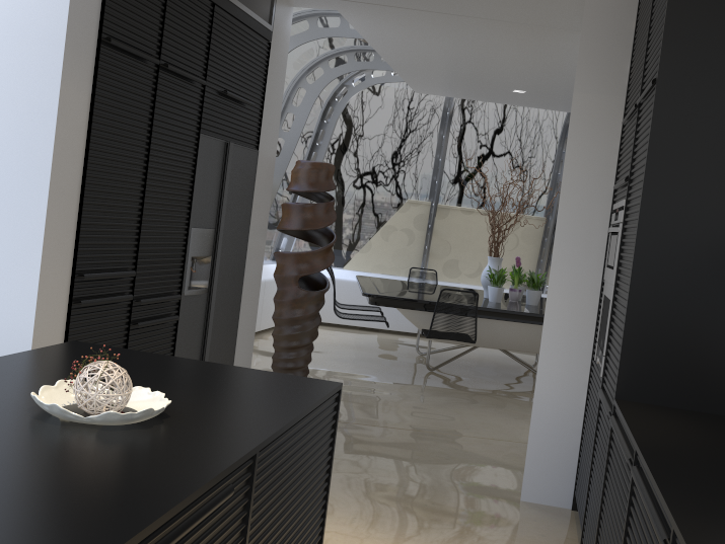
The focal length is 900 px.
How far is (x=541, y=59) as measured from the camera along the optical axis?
7328mm

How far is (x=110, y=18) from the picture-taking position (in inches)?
159

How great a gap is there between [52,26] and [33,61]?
164 mm

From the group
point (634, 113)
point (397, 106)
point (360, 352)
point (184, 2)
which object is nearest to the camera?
point (634, 113)

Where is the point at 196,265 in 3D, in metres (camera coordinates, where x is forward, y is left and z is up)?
(5.56, 1.03, 0.04)

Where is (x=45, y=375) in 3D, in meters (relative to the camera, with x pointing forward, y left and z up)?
(2.64, 0.93, -0.30)

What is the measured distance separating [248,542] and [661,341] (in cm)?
189

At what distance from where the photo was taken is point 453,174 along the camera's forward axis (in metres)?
11.6

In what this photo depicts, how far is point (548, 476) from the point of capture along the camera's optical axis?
193 inches

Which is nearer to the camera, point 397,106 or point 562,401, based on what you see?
point 562,401

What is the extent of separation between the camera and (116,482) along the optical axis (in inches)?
69.1

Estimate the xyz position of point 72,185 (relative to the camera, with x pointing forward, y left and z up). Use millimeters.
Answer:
(3950, 1274, 379)

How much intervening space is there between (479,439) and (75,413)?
4.49 meters

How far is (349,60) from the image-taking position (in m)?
9.65

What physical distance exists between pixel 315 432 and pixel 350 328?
8.79 m

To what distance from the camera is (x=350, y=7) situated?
634 centimetres

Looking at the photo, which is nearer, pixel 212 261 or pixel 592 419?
pixel 592 419

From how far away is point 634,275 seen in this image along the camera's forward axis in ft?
11.2

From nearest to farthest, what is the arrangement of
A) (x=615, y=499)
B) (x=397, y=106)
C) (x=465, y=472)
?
(x=615, y=499) → (x=465, y=472) → (x=397, y=106)

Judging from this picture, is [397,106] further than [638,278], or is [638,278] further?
[397,106]

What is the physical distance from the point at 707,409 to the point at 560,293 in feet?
5.06

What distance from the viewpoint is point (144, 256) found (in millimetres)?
4730

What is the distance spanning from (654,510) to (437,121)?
944 centimetres
